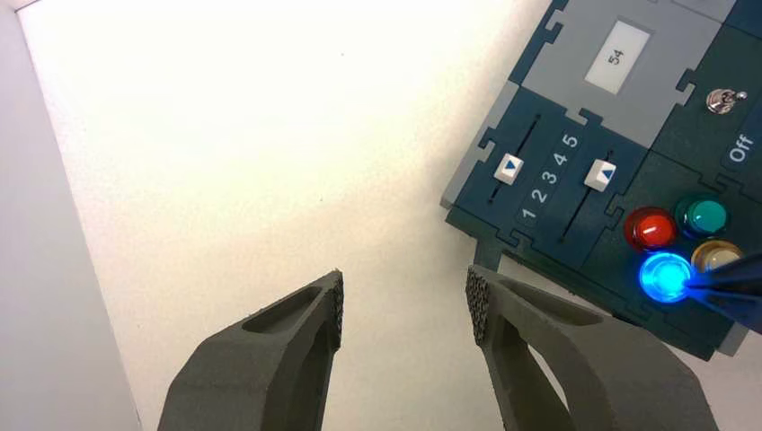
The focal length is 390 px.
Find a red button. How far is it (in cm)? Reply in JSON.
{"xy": [649, 224], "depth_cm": 25.4}
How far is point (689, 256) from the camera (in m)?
0.26
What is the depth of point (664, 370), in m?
0.07
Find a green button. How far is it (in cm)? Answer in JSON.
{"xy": [707, 215], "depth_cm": 25.0}
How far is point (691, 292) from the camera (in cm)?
24.0
